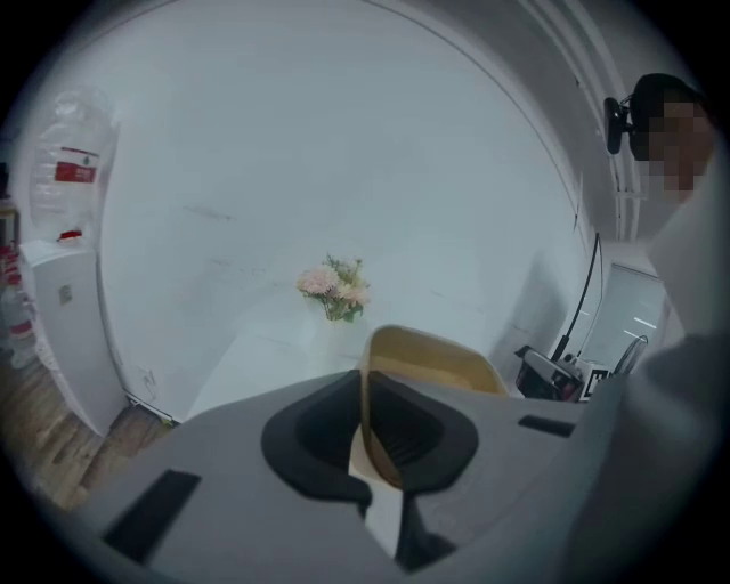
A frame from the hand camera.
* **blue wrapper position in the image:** Blue wrapper not visible.
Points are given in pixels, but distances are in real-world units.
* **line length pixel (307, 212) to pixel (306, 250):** 3.9 inches.
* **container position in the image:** (428, 361)
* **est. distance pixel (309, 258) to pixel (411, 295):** 13.8 inches.
